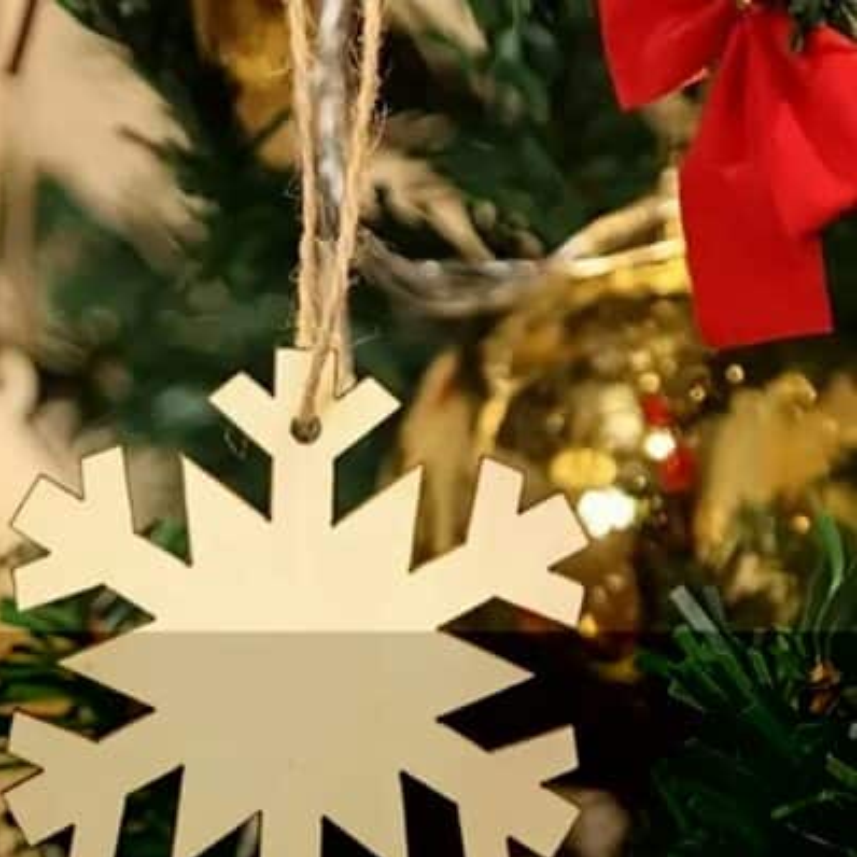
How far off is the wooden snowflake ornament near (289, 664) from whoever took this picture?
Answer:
17.2 inches
